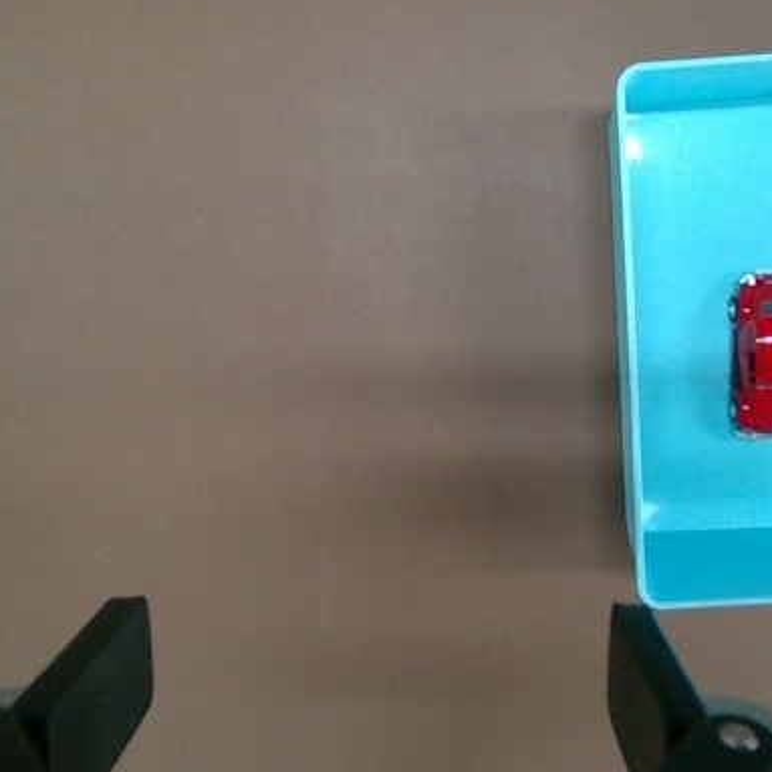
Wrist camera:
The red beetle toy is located 42.0 cm from the end effector's fingertips.
